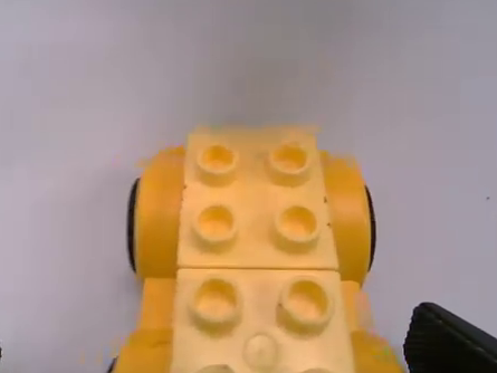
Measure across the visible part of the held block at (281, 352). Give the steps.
Real span ≈ 3.1 cm
Edge pixels: (173, 352), (351, 352)
Apparent span = 351 − 173 = 178 px
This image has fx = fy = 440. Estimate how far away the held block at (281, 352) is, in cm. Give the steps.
Depth = focal length × real span / apparent span = 440 × 3.1 / 178 = 7.7 cm
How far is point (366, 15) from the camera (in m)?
0.204
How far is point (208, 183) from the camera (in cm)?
9.8
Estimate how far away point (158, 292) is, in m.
0.102
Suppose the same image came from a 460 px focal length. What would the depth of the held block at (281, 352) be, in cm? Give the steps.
Depth = focal length × real span / apparent span = 460 × 3.1 / 178 = 8.0 cm
